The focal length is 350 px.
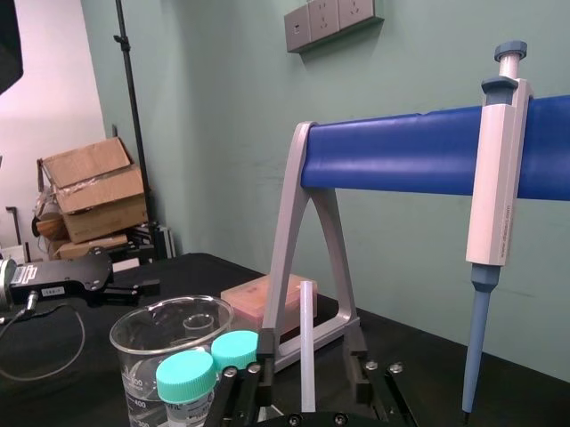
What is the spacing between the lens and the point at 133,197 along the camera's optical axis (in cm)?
177.0

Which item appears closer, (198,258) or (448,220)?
(448,220)

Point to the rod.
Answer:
[307,338]

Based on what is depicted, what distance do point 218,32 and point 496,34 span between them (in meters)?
0.872

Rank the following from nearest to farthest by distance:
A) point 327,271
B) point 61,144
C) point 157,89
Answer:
point 327,271
point 157,89
point 61,144

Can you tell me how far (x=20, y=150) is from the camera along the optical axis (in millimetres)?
2163

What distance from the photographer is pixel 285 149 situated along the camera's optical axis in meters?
1.006

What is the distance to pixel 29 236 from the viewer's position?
2258mm

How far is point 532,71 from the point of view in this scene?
1.748 ft

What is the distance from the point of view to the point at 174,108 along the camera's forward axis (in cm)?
151.1

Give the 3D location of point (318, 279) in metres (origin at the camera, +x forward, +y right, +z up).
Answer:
(1.005, 0.085, -0.174)

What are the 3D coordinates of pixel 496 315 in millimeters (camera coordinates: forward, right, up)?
(635, 379, -176)

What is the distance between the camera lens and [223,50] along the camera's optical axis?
1.146 meters

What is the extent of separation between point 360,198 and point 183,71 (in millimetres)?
971

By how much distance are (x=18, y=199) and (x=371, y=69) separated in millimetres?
2398

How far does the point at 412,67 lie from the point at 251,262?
843 mm

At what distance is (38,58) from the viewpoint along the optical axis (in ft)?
7.071

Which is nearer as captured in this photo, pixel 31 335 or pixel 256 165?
pixel 31 335
